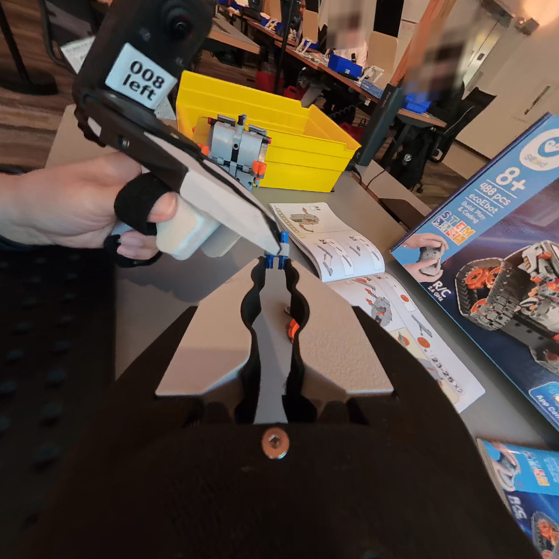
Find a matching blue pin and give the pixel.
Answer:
(281, 262)

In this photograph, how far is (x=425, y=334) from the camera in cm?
30.1

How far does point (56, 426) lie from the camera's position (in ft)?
0.454

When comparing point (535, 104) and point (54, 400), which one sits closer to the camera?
point (54, 400)

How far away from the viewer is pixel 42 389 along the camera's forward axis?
0.483 feet

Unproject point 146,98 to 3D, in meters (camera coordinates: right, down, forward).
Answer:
(-0.101, -0.137, 0.177)

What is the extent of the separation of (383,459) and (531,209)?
14.27 inches

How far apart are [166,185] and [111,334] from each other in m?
0.130

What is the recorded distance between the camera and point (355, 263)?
1.107 ft

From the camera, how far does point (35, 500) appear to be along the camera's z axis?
11.9 cm

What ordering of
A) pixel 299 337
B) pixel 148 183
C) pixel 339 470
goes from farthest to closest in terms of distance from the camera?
1. pixel 148 183
2. pixel 299 337
3. pixel 339 470

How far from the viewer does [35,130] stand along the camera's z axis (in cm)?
152.7

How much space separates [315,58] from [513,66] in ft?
17.985

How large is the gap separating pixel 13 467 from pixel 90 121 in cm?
21.4

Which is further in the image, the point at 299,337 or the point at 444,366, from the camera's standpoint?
the point at 444,366

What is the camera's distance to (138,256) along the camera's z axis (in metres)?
0.193

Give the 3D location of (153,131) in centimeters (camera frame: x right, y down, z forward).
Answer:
(-8.0, -9.5, 15.0)

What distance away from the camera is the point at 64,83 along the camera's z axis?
2.080 m
